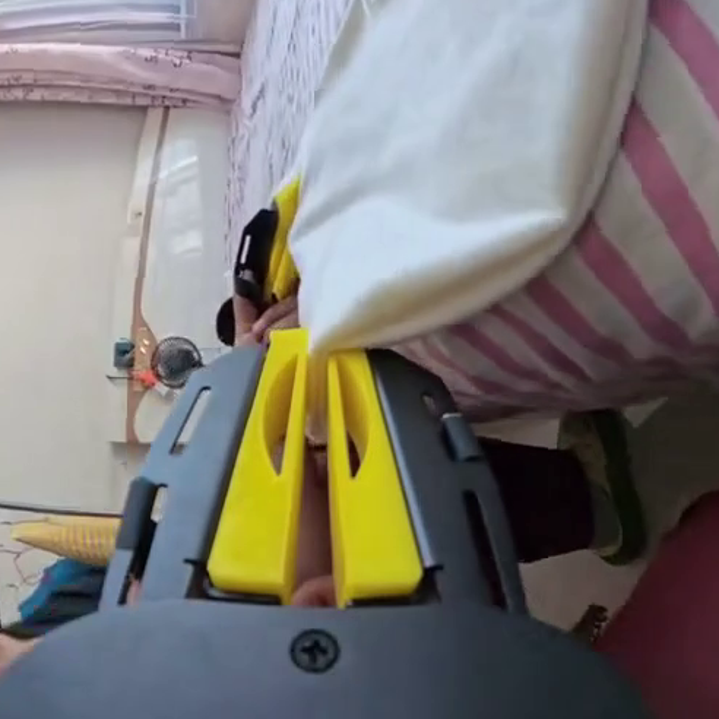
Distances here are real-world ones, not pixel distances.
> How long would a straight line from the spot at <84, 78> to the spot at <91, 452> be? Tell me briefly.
2.28 meters
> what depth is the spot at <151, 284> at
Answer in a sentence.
It's about 2.01 meters away.
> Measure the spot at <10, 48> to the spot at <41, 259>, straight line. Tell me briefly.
Around 1.42 meters, point to point.
